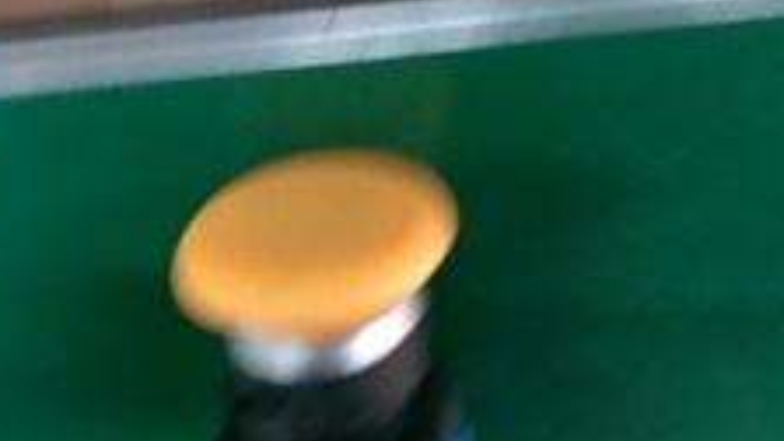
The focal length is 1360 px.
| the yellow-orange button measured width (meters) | 0.039 |
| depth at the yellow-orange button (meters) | 0.195 |
